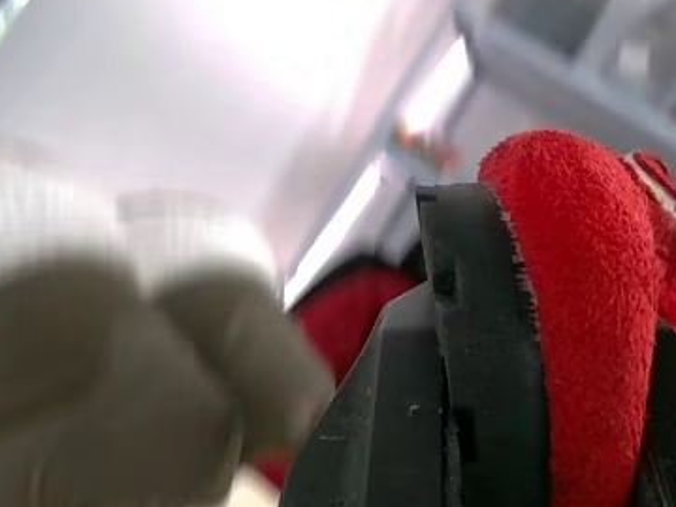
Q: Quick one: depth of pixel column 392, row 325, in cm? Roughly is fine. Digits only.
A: 8
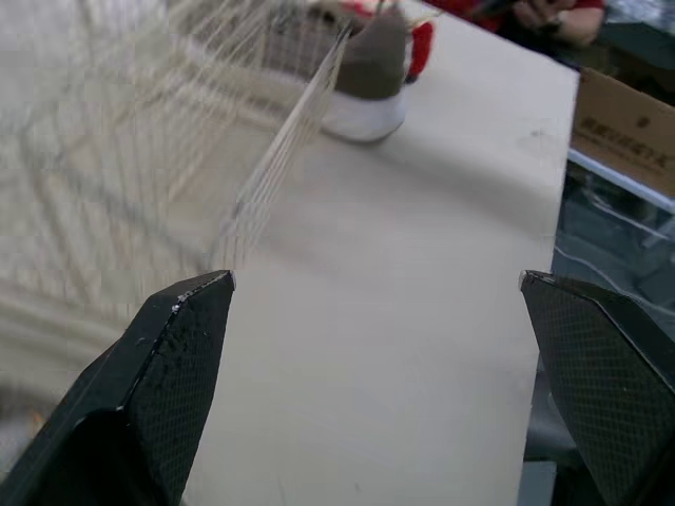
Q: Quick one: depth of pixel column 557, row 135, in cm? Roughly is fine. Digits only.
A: 51
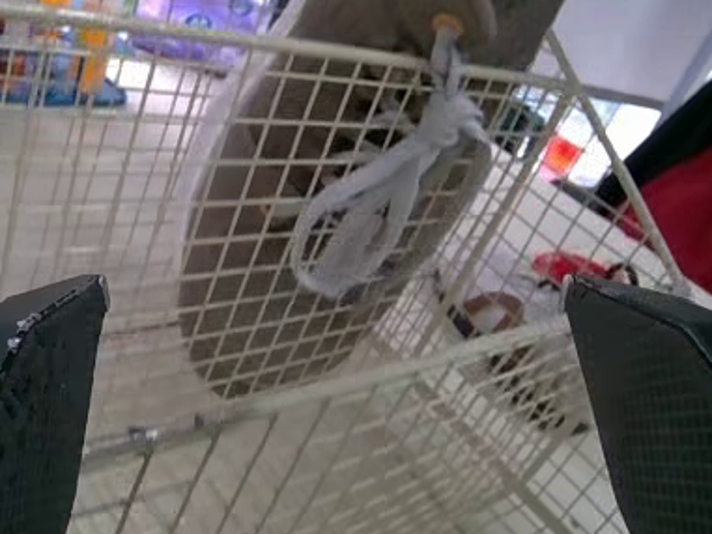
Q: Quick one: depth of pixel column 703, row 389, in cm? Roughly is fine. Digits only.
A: 8
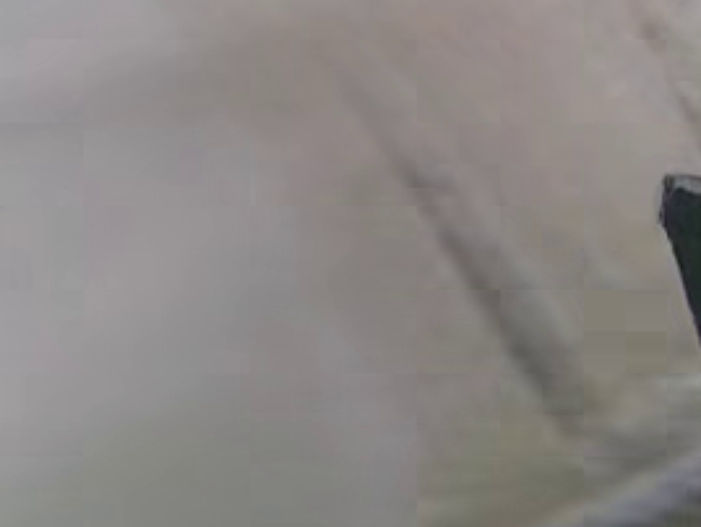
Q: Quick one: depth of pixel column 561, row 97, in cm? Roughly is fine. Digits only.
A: 31
